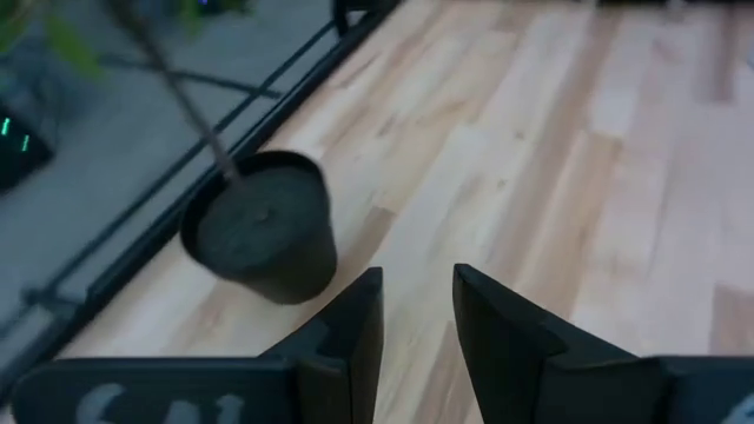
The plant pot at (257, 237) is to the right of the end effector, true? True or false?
False

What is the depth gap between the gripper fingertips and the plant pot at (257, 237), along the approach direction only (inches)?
7.0 inches

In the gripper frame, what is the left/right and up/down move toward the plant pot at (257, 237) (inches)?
Left by 4.2 inches / down by 2.5 inches

